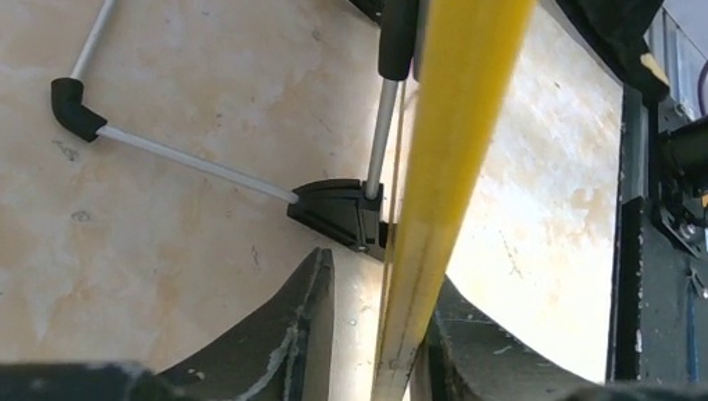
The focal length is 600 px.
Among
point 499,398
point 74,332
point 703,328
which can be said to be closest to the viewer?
point 499,398

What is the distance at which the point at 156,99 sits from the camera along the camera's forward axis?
0.250m

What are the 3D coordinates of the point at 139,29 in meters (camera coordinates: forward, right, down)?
(0.258, -0.093, -0.074)

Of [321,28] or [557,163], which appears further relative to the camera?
[557,163]

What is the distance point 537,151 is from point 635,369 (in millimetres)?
157

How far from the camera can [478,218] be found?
0.349 m

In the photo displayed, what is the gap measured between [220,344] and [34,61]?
180 millimetres

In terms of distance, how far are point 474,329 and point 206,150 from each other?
0.591ft

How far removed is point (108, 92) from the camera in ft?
0.782

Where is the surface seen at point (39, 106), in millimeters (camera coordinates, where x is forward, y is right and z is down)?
(219, -114, -34)

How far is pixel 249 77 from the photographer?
285 millimetres

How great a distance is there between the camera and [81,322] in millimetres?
200

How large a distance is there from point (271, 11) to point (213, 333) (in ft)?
0.567

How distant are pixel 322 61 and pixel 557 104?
0.774 feet

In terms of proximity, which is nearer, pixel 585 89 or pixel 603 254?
pixel 603 254

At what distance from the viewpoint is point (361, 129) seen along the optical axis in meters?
0.318

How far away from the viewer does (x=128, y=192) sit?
227 mm

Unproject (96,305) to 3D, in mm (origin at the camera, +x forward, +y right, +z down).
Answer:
(204, -87, 35)

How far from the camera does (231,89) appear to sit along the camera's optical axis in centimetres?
27.6

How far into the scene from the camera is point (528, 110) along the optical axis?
1.446 ft

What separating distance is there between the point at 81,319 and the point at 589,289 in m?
0.314

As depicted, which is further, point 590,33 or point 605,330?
point 590,33

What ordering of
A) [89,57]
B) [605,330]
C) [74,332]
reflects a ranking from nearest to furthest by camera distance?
1. [74,332]
2. [89,57]
3. [605,330]
